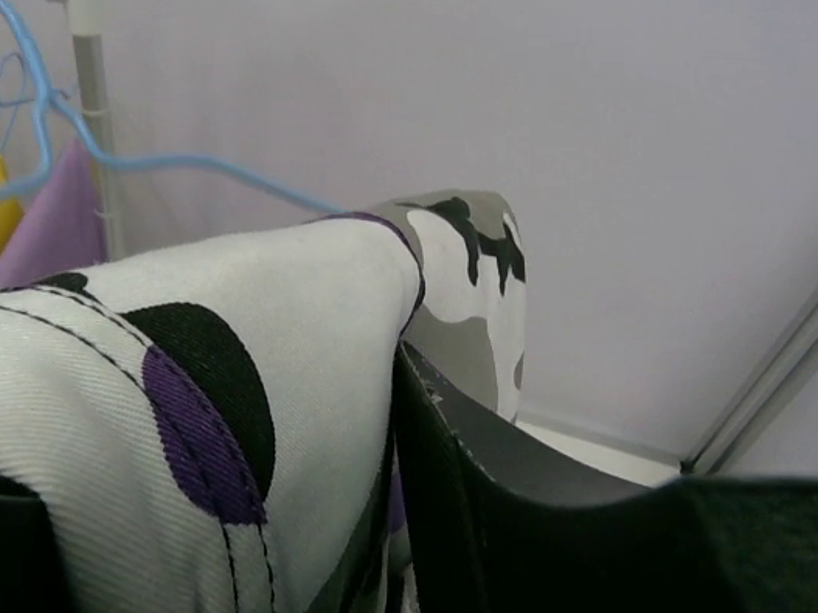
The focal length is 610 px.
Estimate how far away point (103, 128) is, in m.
0.488
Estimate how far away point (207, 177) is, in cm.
69.9
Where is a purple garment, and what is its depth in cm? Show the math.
Pixel: (58, 235)
Edge pixels: (26, 211), (104, 257)
Apparent span = sqrt((104 - 26)^2 + (257 - 211)^2) = 91 px
Real span: about 7.8 cm
Distance = focal length * real span / apparent span = 610 * 7.8 / 91 = 52.3 cm
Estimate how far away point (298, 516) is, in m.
0.088
